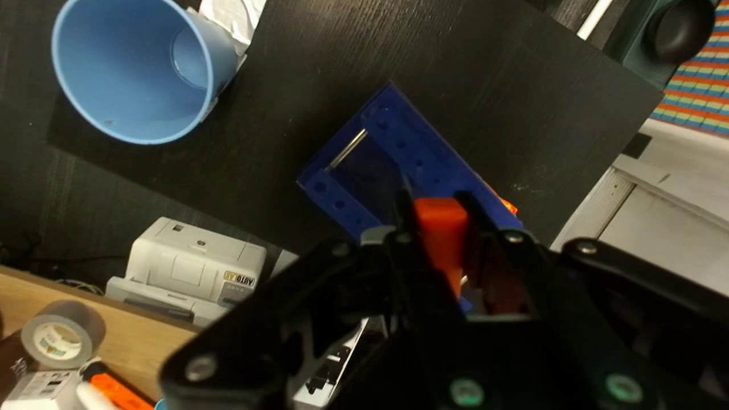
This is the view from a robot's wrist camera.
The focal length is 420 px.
In camera coordinates, the spot at (546, 24) has a depth of 14.4 in.
Of the pair the spot at (675, 56) and the spot at (229, 386), the one farther out is the spot at (675, 56).
The range from the camera to the spot at (574, 342) is 3.1 in.
The Euclidean distance from the spot at (675, 56) to the spot at (478, 282) measures 38.1 in.
Taking depth into account, the spot at (667, 285) and the spot at (229, 386) are 4.2 in apart.
The depth of the spot at (478, 282) is 5.5 in.
The spot at (642, 279) lies at roughly 4.3 in from the camera.
Along the camera's viewing axis, the spot at (667, 285) is 4.2 in out.
